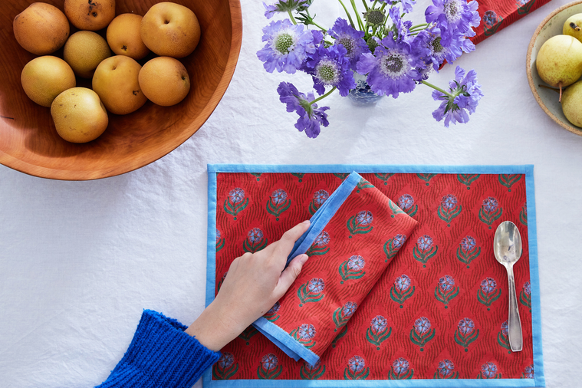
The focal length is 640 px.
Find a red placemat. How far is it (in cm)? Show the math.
Pixel: (412, 289)
Edge pixels: (209, 259), (538, 298)
Size in pixels = √((538 - 209)² + (298 - 259)²) = 331 px
Actual size ≈ 47.5 cm
Distance = focal length · actual size / size in pixels = 640 · 47.5 / 331 = 91.8 cm
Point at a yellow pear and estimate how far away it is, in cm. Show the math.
Pixel: (119, 84)
Edge pixels: (110, 57), (128, 113)
Size in pixels = √((128 - 110)² + (113 - 57)²) = 59 px
Actual size ≈ 7.5 cm
Distance = focal length · actual size / size in pixels = 640 · 7.5 / 59 = 81.4 cm
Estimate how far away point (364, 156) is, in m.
0.94
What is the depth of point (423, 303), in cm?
92.0
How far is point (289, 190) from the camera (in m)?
0.93
